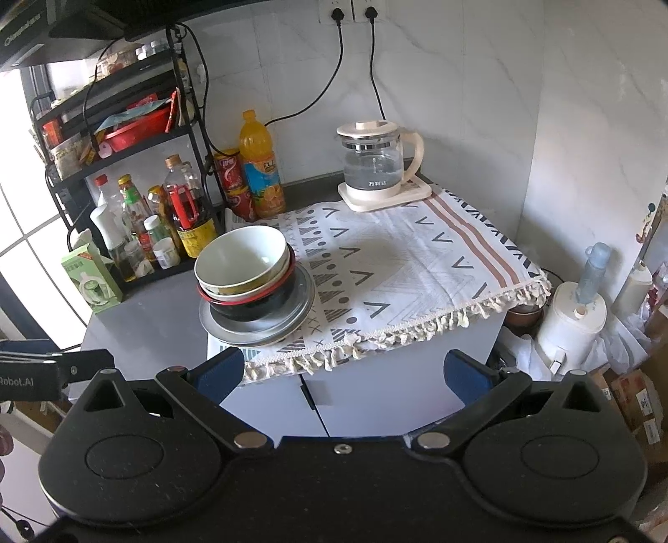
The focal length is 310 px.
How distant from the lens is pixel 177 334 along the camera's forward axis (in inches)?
20.44

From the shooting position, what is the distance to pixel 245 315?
1.484 ft

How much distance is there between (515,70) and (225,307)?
111.1 centimetres

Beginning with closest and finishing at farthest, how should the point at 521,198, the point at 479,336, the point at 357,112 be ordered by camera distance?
the point at 479,336
the point at 357,112
the point at 521,198

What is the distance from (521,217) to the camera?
3.968 feet

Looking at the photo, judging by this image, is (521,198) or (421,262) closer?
(421,262)

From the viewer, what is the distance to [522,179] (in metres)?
1.078

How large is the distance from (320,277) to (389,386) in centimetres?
31.1

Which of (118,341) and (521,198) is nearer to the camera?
(118,341)

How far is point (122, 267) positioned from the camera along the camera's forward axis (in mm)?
616

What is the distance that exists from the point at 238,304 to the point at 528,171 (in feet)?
3.959

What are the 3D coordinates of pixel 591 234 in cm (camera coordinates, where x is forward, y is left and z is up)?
(84.3, -88.8, 14.9)

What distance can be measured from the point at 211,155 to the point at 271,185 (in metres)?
0.172

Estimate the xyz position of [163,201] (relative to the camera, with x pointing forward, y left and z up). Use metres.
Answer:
(0.604, 0.406, 0.169)

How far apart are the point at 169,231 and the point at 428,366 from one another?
67.9 cm

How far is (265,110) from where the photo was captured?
68.3cm

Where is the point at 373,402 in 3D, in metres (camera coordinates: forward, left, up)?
(0.717, -0.074, -0.312)

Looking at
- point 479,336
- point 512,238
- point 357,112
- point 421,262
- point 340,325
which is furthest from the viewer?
point 512,238

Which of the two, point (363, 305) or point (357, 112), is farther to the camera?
point (357, 112)

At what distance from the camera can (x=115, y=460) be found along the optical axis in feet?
0.130

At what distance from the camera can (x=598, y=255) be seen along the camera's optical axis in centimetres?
64.1

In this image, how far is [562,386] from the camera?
0.222ft

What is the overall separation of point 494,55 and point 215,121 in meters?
0.865
